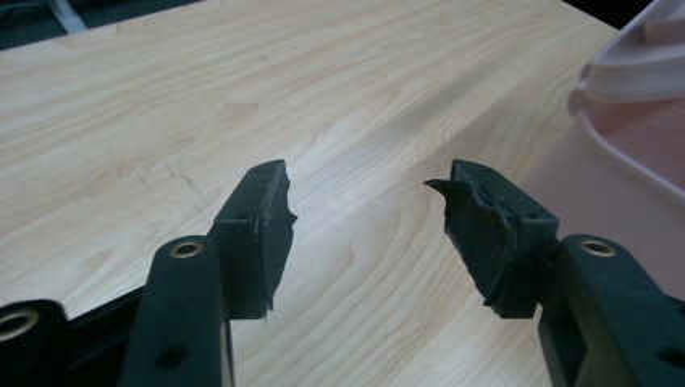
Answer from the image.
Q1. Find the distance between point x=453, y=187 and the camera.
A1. about 11.1 cm

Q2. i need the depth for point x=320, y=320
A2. about 22.3 cm

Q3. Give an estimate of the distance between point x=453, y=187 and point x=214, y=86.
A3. about 28.8 cm

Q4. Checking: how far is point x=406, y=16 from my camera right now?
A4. about 45.8 cm

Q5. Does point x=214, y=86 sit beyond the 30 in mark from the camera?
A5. no

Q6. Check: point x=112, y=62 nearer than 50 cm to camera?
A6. yes

